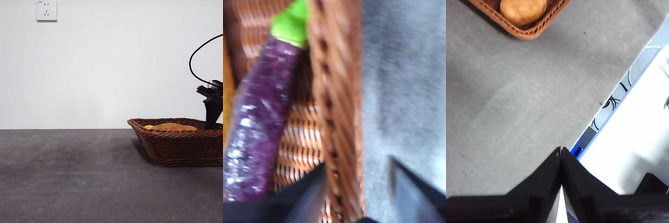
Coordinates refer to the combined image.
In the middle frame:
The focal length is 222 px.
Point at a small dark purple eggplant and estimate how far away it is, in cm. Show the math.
Pixel: (258, 118)
Endpoints: (236, 92), (289, 105)
Size in pixels = √((289 − 236)² + (105 − 92)²) = 55 px
Actual size ≈ 3.0 cm
Distance = focal length × actual size / size in pixels = 222 × 3.0 / 55 = 12.1 cm
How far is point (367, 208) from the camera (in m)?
0.15
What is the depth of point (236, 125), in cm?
13.1
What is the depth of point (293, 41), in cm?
11.3
